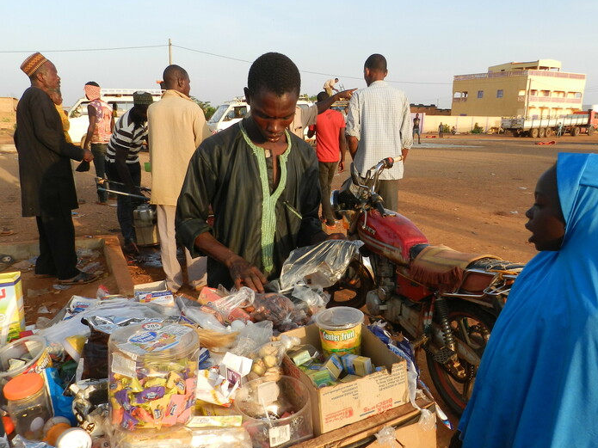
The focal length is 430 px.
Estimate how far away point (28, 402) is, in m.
1.326
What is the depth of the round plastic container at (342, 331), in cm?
161.9
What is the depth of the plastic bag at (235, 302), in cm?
192.9
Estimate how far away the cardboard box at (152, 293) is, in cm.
206.4
